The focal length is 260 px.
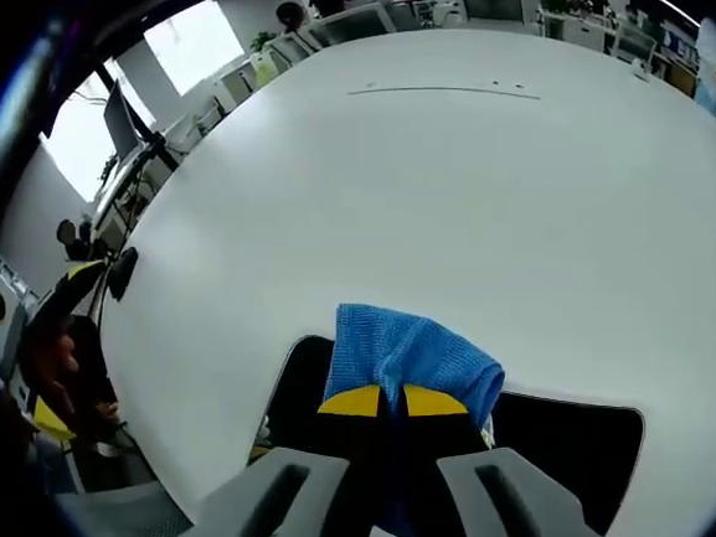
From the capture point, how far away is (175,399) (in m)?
0.18

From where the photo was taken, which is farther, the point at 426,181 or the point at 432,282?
the point at 426,181

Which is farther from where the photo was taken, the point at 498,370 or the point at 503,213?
the point at 503,213

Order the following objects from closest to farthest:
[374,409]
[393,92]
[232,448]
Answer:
[374,409], [232,448], [393,92]

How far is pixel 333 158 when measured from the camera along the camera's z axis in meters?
0.27

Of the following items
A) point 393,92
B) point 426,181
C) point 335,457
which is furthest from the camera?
point 393,92

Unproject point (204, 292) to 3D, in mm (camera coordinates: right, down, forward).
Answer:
(-155, 23, 230)

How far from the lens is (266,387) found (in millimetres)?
159

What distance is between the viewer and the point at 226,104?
3529mm

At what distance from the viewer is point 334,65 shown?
0.54 metres

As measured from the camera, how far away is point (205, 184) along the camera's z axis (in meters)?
0.37

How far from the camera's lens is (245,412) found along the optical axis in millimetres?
153

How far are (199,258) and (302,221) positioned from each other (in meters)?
0.14

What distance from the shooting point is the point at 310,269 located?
7.68 inches

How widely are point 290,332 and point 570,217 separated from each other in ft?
0.72

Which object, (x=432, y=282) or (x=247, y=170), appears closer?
(x=432, y=282)

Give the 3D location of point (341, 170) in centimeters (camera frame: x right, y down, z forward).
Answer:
(-1.7, -9.7, 24.7)

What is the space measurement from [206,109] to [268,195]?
4.97 m

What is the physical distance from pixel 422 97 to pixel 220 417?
1.359ft

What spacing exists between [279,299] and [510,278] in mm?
161

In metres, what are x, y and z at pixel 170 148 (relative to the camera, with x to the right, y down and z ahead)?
(-0.656, -0.414, 0.662)

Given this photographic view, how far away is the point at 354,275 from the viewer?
0.589 feet

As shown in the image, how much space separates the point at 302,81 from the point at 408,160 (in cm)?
51.7
